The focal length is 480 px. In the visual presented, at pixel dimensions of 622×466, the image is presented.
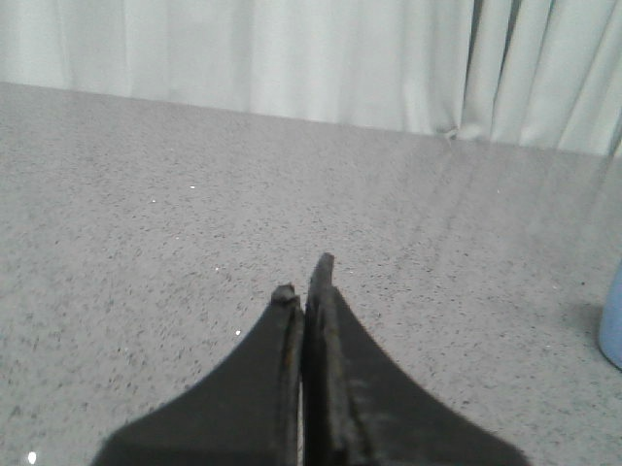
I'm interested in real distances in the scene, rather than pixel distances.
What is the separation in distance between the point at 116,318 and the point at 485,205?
0.429 m

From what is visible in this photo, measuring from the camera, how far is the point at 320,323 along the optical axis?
0.097 meters

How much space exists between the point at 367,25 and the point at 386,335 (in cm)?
50.0

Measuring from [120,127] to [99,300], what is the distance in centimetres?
34.9

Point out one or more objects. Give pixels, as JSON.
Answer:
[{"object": "cup", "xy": [612, 325]}]

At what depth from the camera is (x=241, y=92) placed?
2.418ft

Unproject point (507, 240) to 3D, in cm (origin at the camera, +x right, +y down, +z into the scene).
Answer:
(20.6, 3.0, 50.3)

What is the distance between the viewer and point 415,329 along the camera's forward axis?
0.358 metres

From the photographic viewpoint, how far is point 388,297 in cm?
38.8

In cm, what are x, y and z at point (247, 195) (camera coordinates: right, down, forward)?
(-6.9, -1.7, 51.2)

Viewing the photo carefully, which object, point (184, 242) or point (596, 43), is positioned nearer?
point (184, 242)

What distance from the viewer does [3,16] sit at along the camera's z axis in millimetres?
671

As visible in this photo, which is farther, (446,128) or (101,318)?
(446,128)

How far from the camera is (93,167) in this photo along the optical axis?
1.703 ft

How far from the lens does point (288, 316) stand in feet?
0.321

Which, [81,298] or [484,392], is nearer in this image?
[484,392]

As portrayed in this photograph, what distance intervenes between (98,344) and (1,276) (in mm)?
106

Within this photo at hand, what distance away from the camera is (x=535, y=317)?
0.393 m
